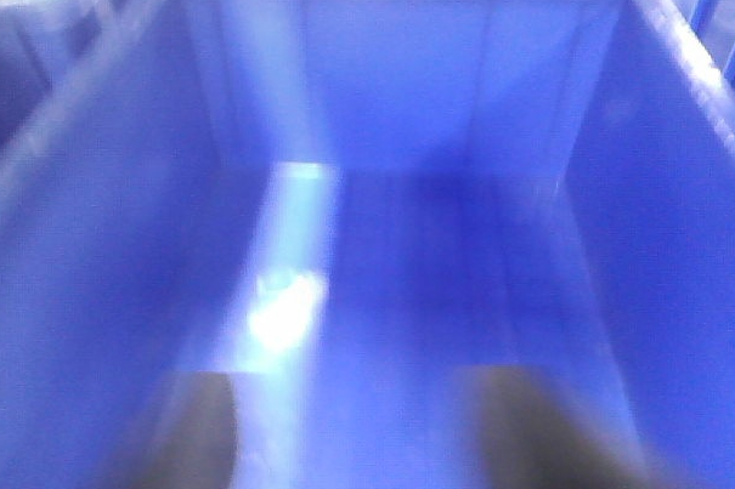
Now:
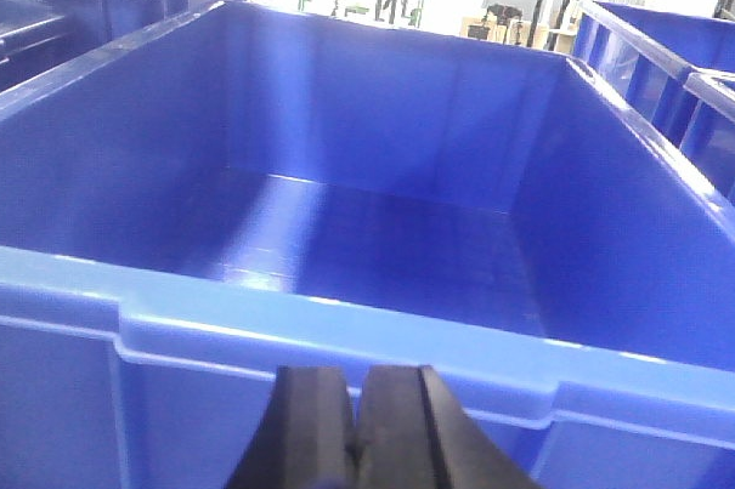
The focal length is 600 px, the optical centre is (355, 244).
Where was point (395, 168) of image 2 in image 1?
[419, 142]
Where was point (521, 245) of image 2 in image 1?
[581, 232]
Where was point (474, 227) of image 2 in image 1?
[521, 208]
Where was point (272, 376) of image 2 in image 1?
out of view
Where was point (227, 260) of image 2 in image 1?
[235, 319]
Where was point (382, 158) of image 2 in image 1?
[402, 133]
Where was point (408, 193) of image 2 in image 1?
[438, 168]
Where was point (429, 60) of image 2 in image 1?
[448, 10]
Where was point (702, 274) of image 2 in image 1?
out of view
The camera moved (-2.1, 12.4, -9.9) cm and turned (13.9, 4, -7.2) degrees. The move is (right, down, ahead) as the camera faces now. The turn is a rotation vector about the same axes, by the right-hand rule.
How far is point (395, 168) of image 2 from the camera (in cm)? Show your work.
Same point in image 1: (419, 142)
Lens distortion: small
With the camera's turn undone = (419, 142) rotated by (-13.9, -4, 7.2) degrees = (379, 294)
Shift in y = 294 - 168 = 126 px
Pixels from centre = 294 - 244 = 50 px
Depth = (focal length × move down - pixels from centre × move ahead) / shift = (600 × 12.4 - 50 × (-9.9)) / 126 = (7440 - (-495)) / 126 = 7935 / 126 = 63.0 cm
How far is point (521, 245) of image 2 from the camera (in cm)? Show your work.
Same point in image 1: (581, 232)
Lens distortion: small
With the camera's turn undone = (581, 232) rotated by (-13.9, -4, 7.2) degrees = (531, 404)
Shift in y = 404 - 245 = 159 px
Pixels from centre = 404 - 244 = 160 px
Depth = (focal length × move down - pixels from centre × move ahead) / shift = (600 × 12.4 - 160 × (-9.9)) / 159 = (7440 - (-1584)) / 159 = 9024 / 159 = 56.8 cm
